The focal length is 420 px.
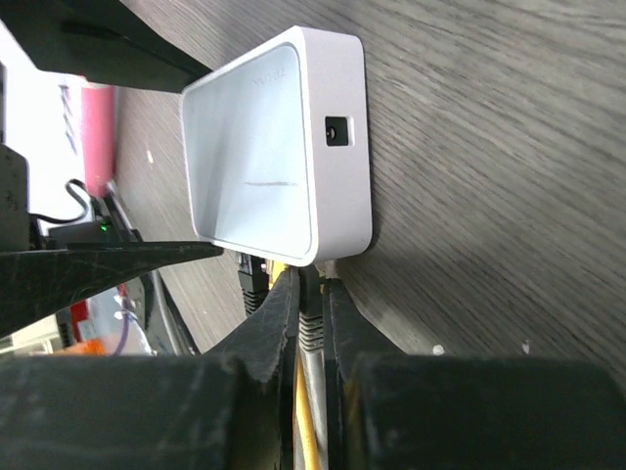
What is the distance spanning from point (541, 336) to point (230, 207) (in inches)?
4.55

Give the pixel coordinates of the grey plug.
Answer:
(308, 328)

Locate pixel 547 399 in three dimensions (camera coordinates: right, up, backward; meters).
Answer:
(0.018, -0.013, -0.031)

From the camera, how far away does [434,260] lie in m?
0.121

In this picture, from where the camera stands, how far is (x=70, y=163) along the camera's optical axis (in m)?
0.695

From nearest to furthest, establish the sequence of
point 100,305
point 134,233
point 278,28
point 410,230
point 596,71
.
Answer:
point 596,71 < point 410,230 < point 278,28 < point 134,233 < point 100,305

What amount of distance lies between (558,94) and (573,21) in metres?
0.014

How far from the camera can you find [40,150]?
0.656 m

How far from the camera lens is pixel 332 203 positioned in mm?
124

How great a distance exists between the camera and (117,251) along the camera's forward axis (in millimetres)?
148

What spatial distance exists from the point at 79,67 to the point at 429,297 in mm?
164

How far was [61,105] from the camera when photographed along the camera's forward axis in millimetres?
642

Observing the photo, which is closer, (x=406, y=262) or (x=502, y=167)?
(x=502, y=167)

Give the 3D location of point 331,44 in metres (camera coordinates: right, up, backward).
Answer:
(0.005, 0.054, -0.121)

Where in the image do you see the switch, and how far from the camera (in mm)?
(268, 147), 136 mm

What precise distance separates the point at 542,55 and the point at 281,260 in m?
0.092

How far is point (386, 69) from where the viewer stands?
12.2 centimetres

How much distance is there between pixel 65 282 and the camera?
12.9 centimetres

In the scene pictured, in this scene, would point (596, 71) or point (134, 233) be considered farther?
point (134, 233)
